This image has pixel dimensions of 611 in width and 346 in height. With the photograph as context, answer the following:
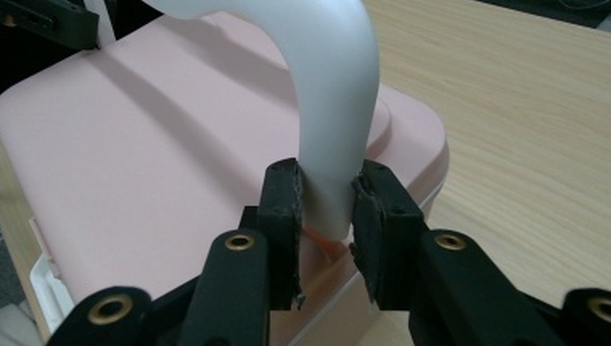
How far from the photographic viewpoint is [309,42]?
0.078 m

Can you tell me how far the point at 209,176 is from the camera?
14.4 cm

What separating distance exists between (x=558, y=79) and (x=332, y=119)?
381 millimetres

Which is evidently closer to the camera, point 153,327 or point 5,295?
point 153,327

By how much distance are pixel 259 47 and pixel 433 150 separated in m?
0.117

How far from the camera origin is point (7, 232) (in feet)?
1.070

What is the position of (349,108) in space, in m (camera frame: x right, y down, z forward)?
(0.010, -0.015, 0.083)

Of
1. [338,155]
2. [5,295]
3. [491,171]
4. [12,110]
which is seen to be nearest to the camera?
[338,155]

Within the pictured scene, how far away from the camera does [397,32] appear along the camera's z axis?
44.7 cm

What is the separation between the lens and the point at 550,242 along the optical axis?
0.258m

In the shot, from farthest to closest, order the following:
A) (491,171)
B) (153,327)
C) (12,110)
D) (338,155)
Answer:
(491,171) → (12,110) → (338,155) → (153,327)

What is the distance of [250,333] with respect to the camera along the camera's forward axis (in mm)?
49

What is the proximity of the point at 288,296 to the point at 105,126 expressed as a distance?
146 mm

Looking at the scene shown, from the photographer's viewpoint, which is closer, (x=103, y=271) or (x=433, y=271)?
(x=433, y=271)

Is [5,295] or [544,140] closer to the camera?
[544,140]

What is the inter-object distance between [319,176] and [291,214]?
0.91 inches

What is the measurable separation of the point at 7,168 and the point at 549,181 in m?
0.543

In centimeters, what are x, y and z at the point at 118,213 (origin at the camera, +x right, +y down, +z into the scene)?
(-7.1, 1.5, 12.9)

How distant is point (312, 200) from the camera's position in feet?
0.331

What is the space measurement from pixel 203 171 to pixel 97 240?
0.154 feet

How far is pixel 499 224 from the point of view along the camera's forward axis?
0.271 meters

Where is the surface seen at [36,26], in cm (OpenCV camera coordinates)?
(-16.3, -8.8, 20.3)

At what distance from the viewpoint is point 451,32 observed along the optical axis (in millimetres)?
432
